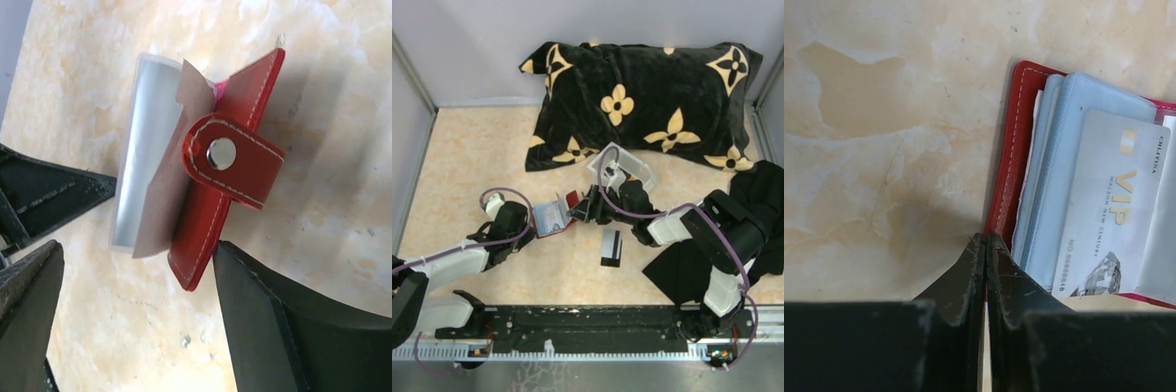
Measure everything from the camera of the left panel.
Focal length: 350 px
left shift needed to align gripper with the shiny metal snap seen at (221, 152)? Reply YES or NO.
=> NO
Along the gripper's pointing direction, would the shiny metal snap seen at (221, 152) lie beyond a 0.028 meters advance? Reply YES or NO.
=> NO
